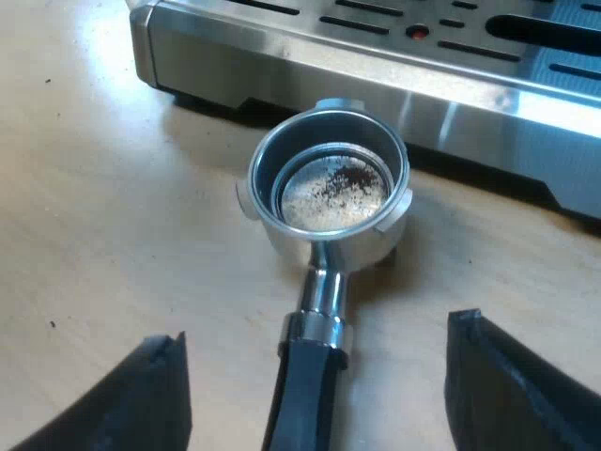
**What's the z-distance of the near-empty metal holder at (x=329, y=188) from the camera? Roughly is fine. Reply in plain English.**
The near-empty metal holder at (x=329, y=188) sits about 23 cm away.

**What's the z-distance of the spot at (x=70, y=358) from the camera? Roughly is fine. Reply in plain English.**
The spot at (x=70, y=358) sits about 25 cm away.

**What's the z-distance of the spot at (x=526, y=395) from the camera? Roughly is fine. Reply in plain English.**
The spot at (x=526, y=395) sits about 8 cm away.

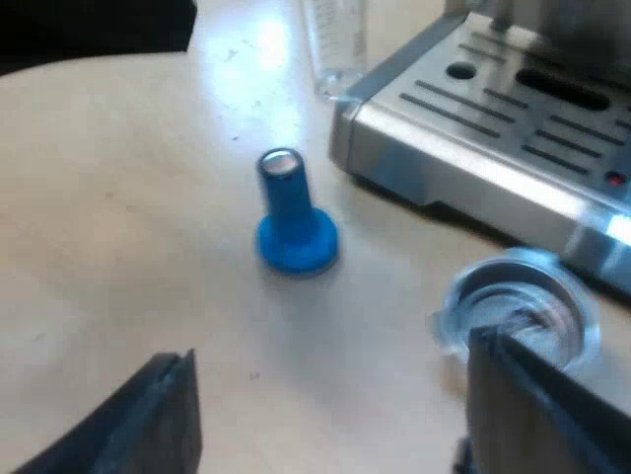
**What's the z-distance of the blue tamper at (x=295, y=212) from the camera? Roughly is fine. Reply in plain English.**
The blue tamper at (x=295, y=212) sits about 32 cm away.

**What's the z-distance of the metal holder at (x=518, y=311) from the camera? Roughly is fine. Reply in plain English.**
The metal holder at (x=518, y=311) sits about 27 cm away.

**What's the z-distance of the spot at (x=283, y=155) from the camera? Roughly is fine. Reply in plain English.**
The spot at (x=283, y=155) sits about 31 cm away.

